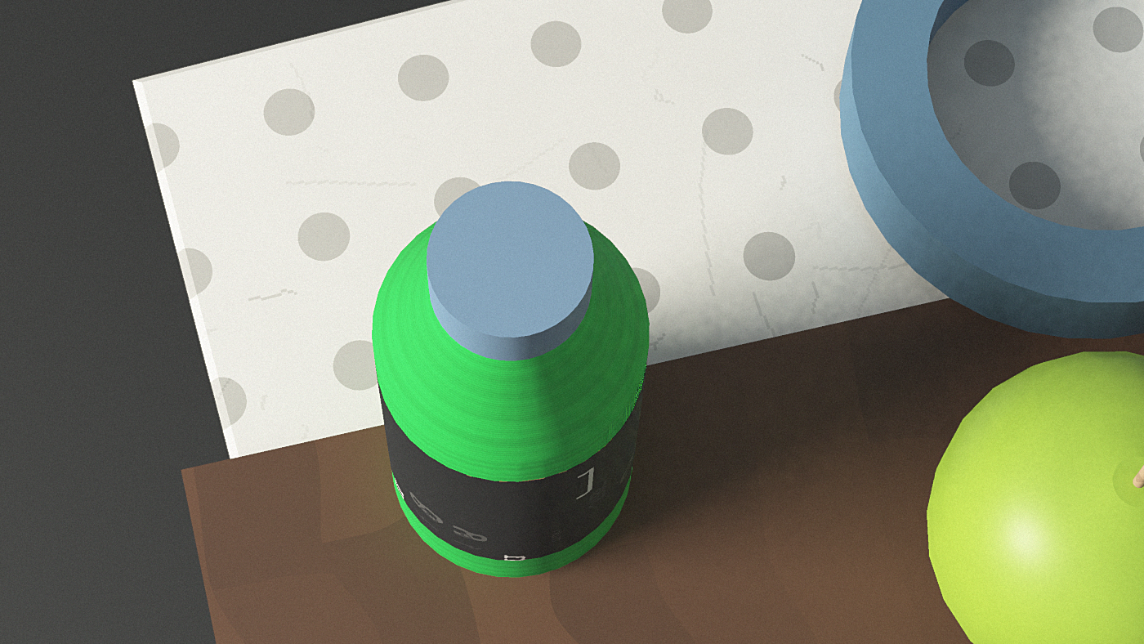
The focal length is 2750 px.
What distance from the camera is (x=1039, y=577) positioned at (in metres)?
0.544

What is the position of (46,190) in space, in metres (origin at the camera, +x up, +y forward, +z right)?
(0.061, 1.284, -0.245)

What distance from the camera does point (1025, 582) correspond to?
54.6cm

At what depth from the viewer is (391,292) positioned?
20.68 inches

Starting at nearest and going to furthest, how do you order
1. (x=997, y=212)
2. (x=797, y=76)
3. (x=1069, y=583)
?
(x=1069, y=583) → (x=997, y=212) → (x=797, y=76)

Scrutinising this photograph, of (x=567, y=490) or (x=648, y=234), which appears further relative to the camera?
(x=648, y=234)

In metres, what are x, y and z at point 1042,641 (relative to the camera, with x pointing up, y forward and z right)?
(-0.064, 0.550, 0.094)

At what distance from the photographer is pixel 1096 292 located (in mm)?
602

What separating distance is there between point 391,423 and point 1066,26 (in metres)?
0.209

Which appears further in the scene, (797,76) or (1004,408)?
(797,76)

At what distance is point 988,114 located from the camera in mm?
645

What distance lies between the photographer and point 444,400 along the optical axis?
51.4cm

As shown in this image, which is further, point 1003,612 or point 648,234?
point 648,234

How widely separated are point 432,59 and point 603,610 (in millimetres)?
139

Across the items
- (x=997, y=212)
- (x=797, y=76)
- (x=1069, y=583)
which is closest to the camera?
(x=1069, y=583)

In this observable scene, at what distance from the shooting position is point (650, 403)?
2.025 feet

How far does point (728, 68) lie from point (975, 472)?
13.6 cm

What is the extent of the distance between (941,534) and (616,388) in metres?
0.086

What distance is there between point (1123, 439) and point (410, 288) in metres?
0.146

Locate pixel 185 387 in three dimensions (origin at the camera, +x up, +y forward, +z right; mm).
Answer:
(-30, 1253, -176)

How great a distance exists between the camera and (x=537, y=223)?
0.495 meters

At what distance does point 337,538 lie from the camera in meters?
0.605

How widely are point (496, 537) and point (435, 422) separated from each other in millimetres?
60
